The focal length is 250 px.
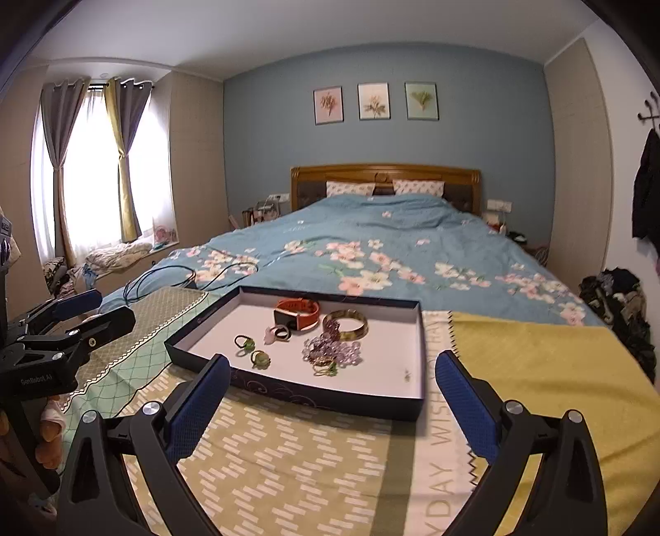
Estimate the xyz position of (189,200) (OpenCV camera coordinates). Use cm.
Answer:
(-149.1, -89.7, 225.6)

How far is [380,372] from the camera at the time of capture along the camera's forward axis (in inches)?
10.36

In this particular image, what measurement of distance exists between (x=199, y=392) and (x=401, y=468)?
166 mm

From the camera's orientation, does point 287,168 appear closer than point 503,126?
No

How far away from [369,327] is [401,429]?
0.560ft

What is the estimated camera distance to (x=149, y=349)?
0.294 metres

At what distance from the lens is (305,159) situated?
2.350 metres

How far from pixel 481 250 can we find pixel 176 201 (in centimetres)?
258.2

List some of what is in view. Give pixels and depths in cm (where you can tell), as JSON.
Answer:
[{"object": "orange smartwatch", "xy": [298, 314]}, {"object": "gold bangle", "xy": [345, 324]}, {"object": "dark blue tray", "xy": [330, 402], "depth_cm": 21.1}, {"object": "yellow cloth", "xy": [549, 371]}, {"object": "pink ring", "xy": [276, 333]}]

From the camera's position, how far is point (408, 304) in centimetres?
35.3

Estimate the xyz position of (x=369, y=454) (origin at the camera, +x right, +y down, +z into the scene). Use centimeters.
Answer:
(3.1, 13.7, 17.2)

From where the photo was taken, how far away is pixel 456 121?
5.733 feet

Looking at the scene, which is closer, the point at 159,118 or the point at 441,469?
the point at 441,469

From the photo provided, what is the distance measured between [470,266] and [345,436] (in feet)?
2.820

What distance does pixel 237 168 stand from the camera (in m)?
2.615

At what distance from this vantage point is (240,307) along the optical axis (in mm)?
411

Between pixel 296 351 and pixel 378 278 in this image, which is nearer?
pixel 296 351

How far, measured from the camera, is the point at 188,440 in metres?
0.062
